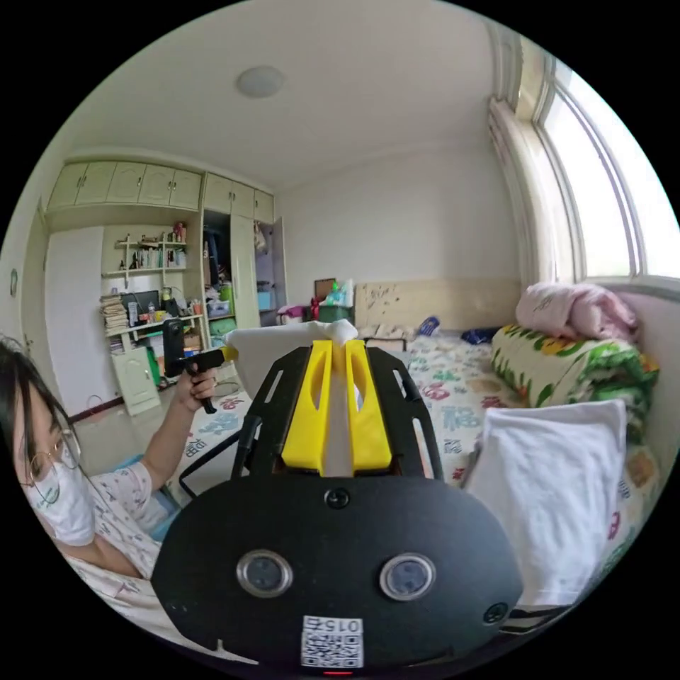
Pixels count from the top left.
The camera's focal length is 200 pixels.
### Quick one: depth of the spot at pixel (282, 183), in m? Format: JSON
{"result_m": 3.12}

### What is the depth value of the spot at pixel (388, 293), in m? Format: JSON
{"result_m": 2.92}

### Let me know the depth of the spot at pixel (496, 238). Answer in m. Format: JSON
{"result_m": 2.03}

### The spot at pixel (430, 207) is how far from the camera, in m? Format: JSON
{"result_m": 2.36}

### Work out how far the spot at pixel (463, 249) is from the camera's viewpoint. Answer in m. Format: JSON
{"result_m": 2.31}

